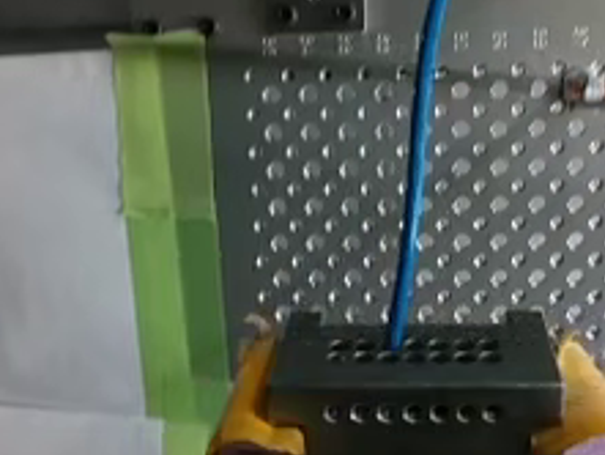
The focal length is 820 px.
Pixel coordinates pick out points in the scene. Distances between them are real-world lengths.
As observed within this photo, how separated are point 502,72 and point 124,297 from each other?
0.242 meters

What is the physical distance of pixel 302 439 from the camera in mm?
121

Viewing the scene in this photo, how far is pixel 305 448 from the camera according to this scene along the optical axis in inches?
4.84

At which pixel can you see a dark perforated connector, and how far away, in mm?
[414,360], 123 mm

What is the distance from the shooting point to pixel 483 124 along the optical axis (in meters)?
0.423

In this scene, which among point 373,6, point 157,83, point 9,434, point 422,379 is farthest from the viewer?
point 9,434

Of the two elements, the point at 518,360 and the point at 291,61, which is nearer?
the point at 518,360

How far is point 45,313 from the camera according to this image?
49.3 centimetres

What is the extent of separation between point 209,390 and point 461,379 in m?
0.378

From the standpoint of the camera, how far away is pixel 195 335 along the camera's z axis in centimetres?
47.4

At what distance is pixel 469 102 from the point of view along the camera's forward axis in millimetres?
422

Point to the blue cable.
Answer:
(420,154)

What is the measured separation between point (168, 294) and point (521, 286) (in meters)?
0.196

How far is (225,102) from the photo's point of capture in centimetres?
44.9

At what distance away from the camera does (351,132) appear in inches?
17.23

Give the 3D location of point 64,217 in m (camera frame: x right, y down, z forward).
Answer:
(-0.131, -0.005, 0.480)

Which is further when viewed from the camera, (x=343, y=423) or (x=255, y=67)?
(x=255, y=67)

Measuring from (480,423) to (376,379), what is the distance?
0.016 meters

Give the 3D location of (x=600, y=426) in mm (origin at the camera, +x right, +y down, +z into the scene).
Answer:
(42, 28, 111)
